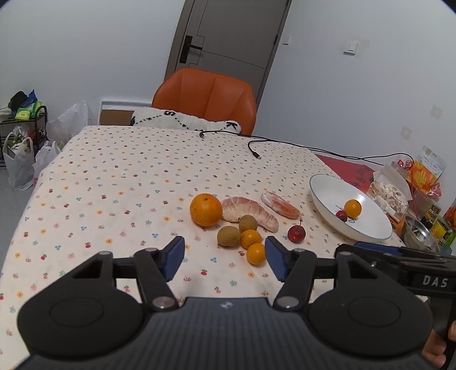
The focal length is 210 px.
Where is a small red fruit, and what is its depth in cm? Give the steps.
Location: (296, 233)
Endpoints: (289, 240), (303, 227)
Size in the image = sqrt((303 - 289)^2 + (240 - 227)^2) = 19 px
Physical size ≈ 2.7 cm
Distance = focal length * physical size / size in the image = 210 * 2.7 / 19 = 29.8 cm
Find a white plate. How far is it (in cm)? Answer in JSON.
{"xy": [368, 228], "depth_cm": 36.1}
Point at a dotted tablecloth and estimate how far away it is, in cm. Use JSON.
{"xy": [128, 182], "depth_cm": 29.8}
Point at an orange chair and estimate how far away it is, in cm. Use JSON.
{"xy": [205, 97], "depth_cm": 92.7}
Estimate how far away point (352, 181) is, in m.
0.60
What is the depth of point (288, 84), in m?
1.46
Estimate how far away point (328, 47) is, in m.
1.05
